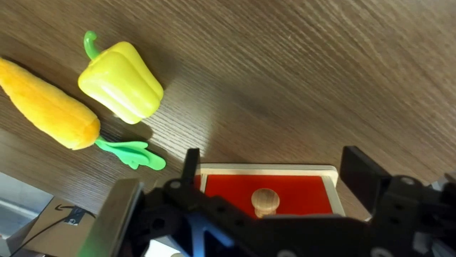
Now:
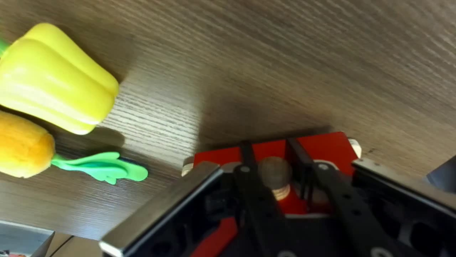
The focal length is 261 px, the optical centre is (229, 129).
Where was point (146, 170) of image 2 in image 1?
[164, 162]
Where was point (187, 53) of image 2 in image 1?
[219, 78]
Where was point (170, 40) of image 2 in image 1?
[209, 67]
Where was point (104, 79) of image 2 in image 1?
[156, 87]
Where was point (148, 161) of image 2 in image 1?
[167, 155]
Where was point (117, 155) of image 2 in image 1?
[146, 145]
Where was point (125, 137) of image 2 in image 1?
[155, 133]
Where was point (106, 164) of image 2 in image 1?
[134, 151]
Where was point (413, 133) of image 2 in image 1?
hidden
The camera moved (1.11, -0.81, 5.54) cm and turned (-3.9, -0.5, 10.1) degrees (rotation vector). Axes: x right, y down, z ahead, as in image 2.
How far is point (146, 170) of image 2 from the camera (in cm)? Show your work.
In image 1: (164, 162)
Lens distortion: small
Without the rotation = (164, 162) rotated by (3.9, 0.5, -10.1) degrees = (172, 155)
Disparity in x = 172 − 146 = 26 px
Pixels from centre = 172 − 229 = -57 px
Depth = (focal length × move right − pixels from centre × move ahead) / disparity = (261 × 1.11 − (-57) × 5.54) / 26 = (289.71 − (-315.78)) / 26 = 605.49 / 26 = 23.3 cm
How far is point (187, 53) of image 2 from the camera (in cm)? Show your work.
In image 1: (219, 78)
Lens distortion: small
Without the rotation = (219, 78) rotated by (3.9, 0.5, -10.1) degrees = (211, 62)
Disparity in x = 211 − 187 = 24 px
Pixels from centre = 211 − 229 = -18 px
Depth = (focal length × move right − pixels from centre × move ahead) / disparity = (261 × 1.11 − (-18) × 5.54) / 24 = (289.71 − (-99.72)) / 24 = 389.43 / 24 = 16.2 cm
